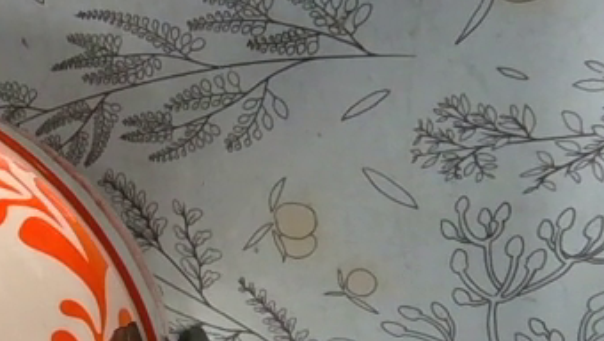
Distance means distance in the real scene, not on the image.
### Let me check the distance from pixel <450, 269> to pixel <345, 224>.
distance from pixel <450, 269> to pixel <345, 224> is roughly 0.024 m

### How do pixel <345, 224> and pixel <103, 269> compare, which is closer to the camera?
Looking at pixel <345, 224> and pixel <103, 269>, the camera sits closer to pixel <103, 269>.

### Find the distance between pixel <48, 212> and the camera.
Pixel <48, 212> appears at a camera distance of 0.158 m.

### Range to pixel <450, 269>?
Along the camera's viewing axis, pixel <450, 269> is 0.172 m out.

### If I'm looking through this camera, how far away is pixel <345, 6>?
Seen from the camera, pixel <345, 6> lies at a depth of 0.160 m.

